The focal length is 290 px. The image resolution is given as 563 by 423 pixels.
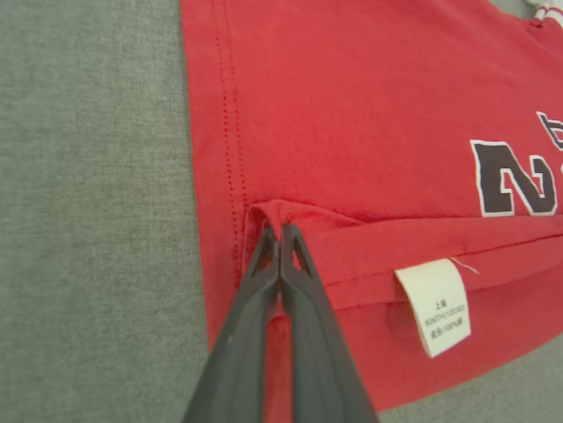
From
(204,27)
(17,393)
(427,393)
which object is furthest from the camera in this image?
(427,393)

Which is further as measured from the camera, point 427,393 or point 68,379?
point 427,393

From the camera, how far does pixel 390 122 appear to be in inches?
5.05

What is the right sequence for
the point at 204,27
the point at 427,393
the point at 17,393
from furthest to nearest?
1. the point at 427,393
2. the point at 204,27
3. the point at 17,393

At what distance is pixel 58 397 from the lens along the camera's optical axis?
78 mm

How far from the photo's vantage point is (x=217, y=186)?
9.5cm

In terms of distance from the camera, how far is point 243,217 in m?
0.10

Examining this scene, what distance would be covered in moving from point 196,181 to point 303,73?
0.209ft

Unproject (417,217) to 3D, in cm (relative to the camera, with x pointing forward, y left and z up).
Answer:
(12.5, -5.9, -0.2)

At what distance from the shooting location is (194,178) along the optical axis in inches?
3.65

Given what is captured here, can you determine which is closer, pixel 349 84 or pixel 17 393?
pixel 17 393

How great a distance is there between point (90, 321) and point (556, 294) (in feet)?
0.71

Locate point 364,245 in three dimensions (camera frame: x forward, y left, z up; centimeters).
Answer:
(10.5, -3.0, -1.2)

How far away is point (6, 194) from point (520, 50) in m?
0.28

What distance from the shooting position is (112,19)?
9.0cm

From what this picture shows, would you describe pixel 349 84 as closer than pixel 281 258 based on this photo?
No

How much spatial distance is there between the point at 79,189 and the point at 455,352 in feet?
0.52

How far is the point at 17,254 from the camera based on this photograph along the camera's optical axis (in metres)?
0.08

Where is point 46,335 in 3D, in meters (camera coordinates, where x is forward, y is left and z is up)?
(0.078, 0.067, -0.035)

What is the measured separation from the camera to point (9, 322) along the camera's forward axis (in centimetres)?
7.5

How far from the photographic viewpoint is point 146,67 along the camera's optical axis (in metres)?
0.09

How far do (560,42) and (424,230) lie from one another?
8.94 inches

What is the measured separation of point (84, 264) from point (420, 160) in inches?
5.43
